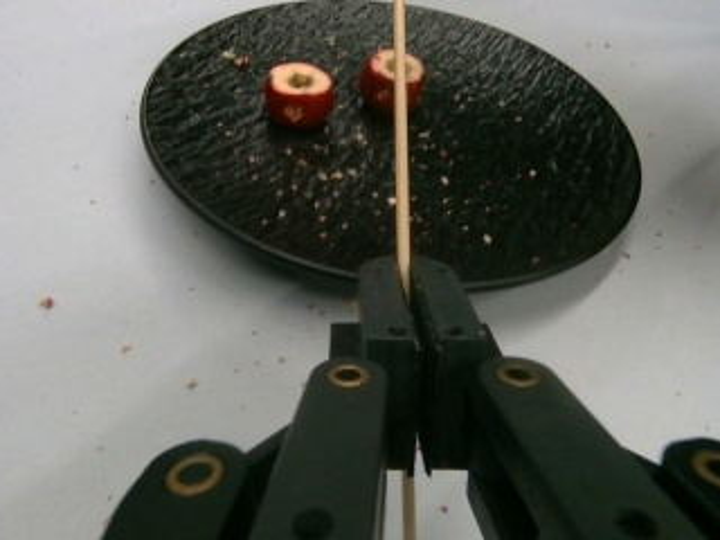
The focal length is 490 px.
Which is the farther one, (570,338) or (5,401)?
(570,338)

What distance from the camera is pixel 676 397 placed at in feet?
0.517

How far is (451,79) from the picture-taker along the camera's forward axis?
254 millimetres

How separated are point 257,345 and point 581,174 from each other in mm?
149

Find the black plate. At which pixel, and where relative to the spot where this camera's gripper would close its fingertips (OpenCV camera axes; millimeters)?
[212, 169], offset (-62, -43, 62)

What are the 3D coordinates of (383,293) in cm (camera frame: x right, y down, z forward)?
(0.4, 0.4, 9.3)

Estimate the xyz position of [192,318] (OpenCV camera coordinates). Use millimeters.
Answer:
(-54, 16, 155)

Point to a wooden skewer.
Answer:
(399, 145)

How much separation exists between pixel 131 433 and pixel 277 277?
0.218ft

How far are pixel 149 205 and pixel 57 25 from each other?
0.164m

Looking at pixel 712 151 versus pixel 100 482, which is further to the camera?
pixel 712 151

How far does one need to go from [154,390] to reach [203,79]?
0.142 metres

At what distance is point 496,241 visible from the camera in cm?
17.1

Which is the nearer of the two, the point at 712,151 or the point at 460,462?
the point at 460,462

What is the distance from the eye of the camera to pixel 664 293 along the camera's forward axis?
18.7 cm

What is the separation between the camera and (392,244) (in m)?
0.167

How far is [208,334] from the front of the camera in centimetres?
15.2

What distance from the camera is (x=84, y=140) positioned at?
8.10 inches

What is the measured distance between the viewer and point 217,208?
0.516ft
